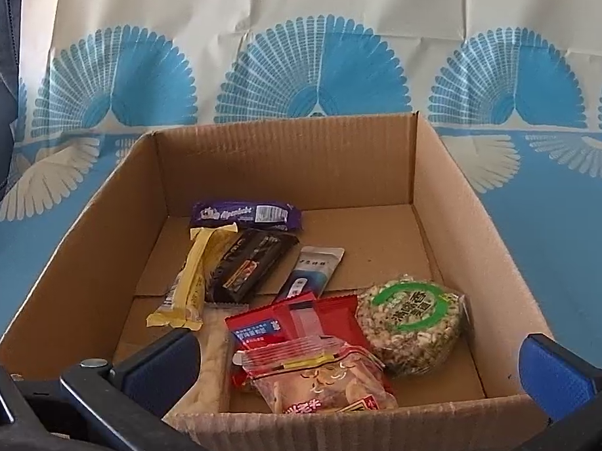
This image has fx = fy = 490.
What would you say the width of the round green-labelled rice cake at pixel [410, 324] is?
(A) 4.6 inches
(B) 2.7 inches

B

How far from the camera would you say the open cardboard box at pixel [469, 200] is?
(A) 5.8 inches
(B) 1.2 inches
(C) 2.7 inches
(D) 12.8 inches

D

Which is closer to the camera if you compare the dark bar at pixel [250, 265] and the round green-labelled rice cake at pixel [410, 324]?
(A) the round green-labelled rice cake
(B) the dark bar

A

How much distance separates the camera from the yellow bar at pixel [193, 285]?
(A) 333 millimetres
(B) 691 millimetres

A

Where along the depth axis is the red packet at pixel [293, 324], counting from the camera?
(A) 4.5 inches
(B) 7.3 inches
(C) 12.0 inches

C

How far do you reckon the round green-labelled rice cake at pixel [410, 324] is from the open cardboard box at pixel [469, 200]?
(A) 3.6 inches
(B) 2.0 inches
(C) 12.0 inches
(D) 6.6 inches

A

